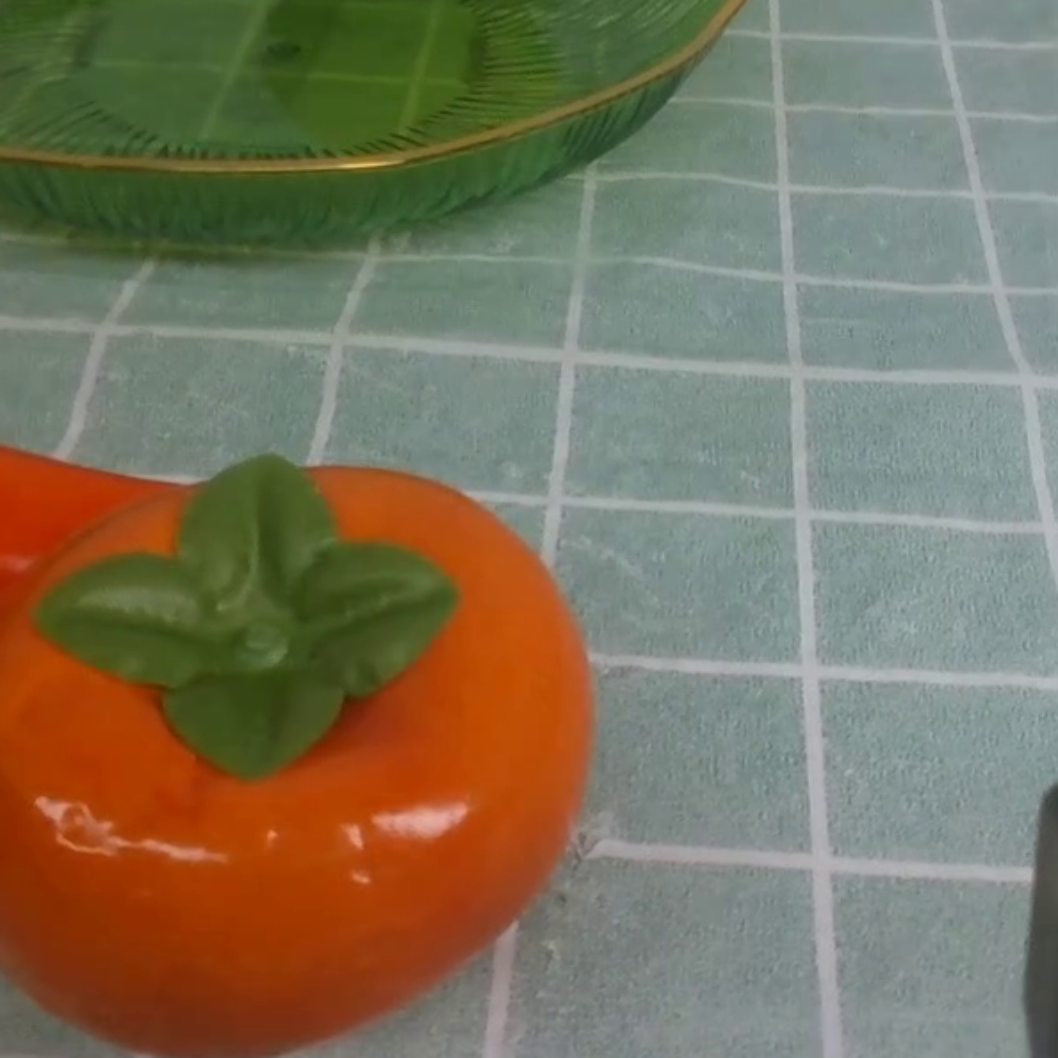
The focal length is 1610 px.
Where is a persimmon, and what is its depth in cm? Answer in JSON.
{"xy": [257, 734], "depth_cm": 19.6}
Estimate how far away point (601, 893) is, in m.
0.25
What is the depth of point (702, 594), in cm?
29.7
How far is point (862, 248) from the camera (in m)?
0.38
